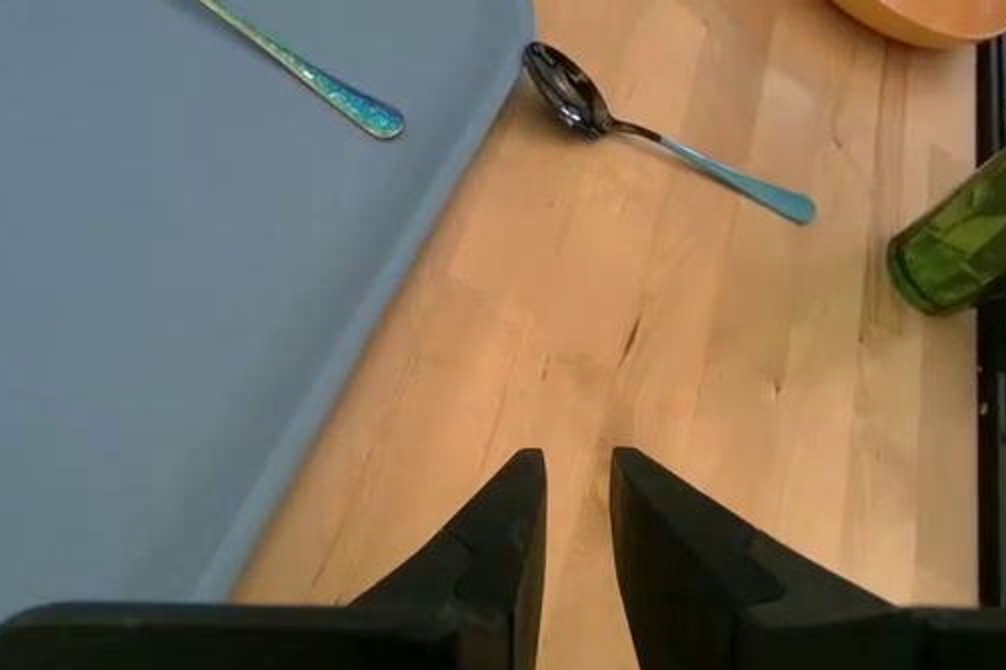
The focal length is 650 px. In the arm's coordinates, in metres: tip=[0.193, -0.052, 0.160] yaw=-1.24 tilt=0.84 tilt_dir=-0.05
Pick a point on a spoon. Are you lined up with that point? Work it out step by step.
Spoon: at (665, 139)
Where the gripper would land if lowered vertically: (374, 575)
Offset right in the picture ~ 0.145 m
Offset up in the picture ~ 0.247 m
Picture right, in the arm's axes = (cos(yaw), sin(yaw)) = (cos(-1.24), sin(-1.24)) = (0.325, -0.946)
Picture up, in the arm's axes = (-sin(yaw), cos(yaw)) = (0.946, 0.325)
Move = offset right * picture right + offset up * picture up = 0.145 * (0.325, -0.946) + 0.247 * (0.946, 0.325) = (0.281, -0.057) m
Goal = tip + move = (0.193, -0.052) + (0.281, -0.057) = (0.474, -0.109) m
Length of the move = sqrt(0.281**2 + (-0.057)**2) = 0.287 m
Lined up (within 0.02 m)? 0.287 >= 0.02, so no
